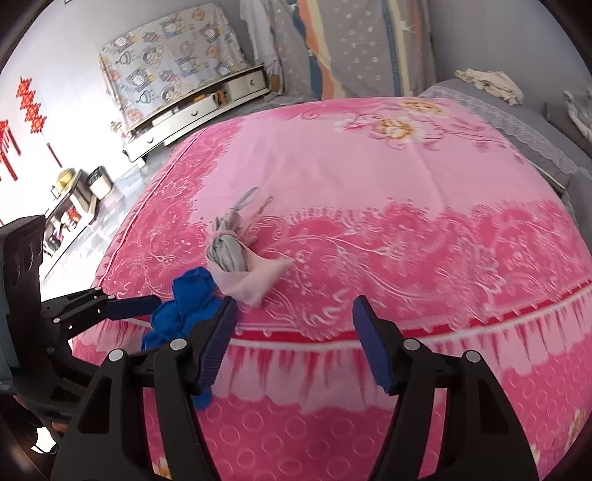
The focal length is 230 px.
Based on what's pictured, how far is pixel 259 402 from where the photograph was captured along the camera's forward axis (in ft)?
0.404

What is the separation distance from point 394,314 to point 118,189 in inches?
108.21

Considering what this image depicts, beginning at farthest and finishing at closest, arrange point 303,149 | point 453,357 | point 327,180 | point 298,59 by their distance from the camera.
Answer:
1. point 298,59
2. point 303,149
3. point 327,180
4. point 453,357

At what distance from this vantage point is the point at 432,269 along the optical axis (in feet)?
0.523

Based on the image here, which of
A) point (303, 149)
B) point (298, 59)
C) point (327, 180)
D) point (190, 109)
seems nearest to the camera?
point (327, 180)

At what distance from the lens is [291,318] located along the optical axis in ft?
0.530

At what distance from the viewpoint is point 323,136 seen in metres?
0.323

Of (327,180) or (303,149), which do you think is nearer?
(327,180)

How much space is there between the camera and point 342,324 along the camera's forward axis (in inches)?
5.95

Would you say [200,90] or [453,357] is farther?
[200,90]

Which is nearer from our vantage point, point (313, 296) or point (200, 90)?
point (313, 296)

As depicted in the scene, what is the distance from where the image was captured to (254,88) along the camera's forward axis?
92.79 inches

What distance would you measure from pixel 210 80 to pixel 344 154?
273.4 centimetres

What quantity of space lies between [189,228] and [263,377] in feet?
0.621

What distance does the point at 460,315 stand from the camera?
12.9 centimetres

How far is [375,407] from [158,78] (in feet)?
9.422

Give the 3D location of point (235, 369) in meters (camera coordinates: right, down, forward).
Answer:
(-0.044, 0.093, 0.143)

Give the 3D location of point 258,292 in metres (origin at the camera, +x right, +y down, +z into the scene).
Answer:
(-0.026, 0.036, 0.154)

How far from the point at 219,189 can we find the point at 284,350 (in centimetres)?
22.1

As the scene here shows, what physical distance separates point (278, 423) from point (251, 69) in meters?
3.060

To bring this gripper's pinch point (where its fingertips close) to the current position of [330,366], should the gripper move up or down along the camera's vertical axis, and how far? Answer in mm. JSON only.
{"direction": "down", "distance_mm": 46}

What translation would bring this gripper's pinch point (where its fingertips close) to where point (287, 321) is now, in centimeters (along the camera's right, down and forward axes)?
(-0.7, 2.3, 3.2)

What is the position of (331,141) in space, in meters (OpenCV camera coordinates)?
(0.052, -0.147, 0.311)

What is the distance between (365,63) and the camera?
139.5 cm

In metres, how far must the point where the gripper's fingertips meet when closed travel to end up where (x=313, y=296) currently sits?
0.043

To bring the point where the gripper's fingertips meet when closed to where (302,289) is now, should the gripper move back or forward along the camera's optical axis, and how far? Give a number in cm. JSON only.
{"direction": "forward", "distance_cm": 4.7}

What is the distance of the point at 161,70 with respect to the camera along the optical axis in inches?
63.71
